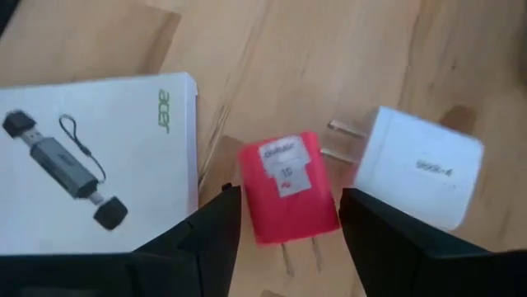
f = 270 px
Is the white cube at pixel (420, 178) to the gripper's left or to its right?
right

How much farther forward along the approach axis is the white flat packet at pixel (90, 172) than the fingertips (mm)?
11

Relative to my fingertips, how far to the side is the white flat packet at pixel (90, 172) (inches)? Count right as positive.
-3.5

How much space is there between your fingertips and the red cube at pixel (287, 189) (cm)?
0.9

